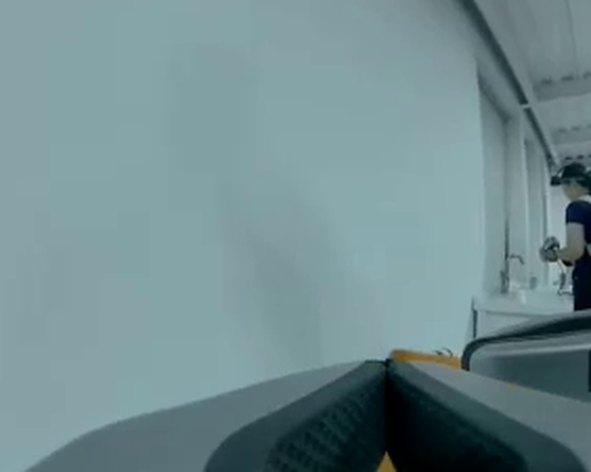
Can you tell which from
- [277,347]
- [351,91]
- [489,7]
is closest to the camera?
[277,347]

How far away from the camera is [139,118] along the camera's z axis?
1.887 feet

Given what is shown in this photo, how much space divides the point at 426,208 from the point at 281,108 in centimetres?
78.3

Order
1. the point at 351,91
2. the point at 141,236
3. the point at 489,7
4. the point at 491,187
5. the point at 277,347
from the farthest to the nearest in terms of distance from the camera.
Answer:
1. the point at 491,187
2. the point at 489,7
3. the point at 351,91
4. the point at 277,347
5. the point at 141,236

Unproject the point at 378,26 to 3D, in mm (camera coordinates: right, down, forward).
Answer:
(309, -886, 1132)

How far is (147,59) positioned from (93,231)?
0.342 m

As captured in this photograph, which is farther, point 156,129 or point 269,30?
point 269,30

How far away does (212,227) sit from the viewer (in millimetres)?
662

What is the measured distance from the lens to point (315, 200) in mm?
850

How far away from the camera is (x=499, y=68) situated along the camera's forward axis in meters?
2.293

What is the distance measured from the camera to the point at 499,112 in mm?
2949

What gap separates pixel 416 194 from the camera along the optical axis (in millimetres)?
1207

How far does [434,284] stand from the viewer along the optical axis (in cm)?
125.3

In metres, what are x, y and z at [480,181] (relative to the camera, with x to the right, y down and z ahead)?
(1.189, -0.347, 1.786)

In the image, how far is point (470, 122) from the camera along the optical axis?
1734 millimetres

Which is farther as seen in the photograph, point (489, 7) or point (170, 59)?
point (489, 7)

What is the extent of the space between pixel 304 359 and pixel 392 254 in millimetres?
492

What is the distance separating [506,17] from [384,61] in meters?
1.852

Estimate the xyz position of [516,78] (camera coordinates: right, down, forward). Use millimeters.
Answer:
(2138, -1582, 2394)

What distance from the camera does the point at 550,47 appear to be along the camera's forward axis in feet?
6.574

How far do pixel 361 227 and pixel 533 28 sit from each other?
265.5cm

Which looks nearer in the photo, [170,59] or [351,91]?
[170,59]

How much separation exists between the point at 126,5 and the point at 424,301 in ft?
4.242
